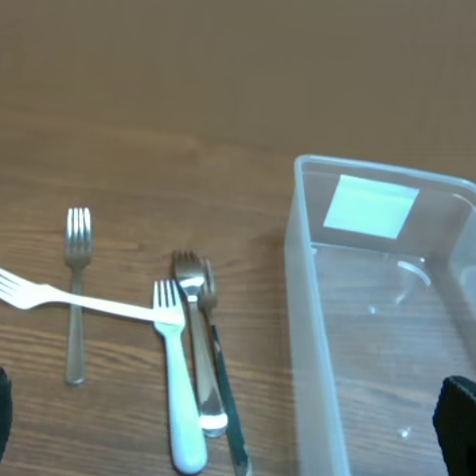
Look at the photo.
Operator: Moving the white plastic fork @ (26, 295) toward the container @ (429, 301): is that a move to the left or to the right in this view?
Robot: right
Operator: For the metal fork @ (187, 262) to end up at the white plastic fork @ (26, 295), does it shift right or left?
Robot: left
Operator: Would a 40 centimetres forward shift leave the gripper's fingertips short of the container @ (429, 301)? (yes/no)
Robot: no
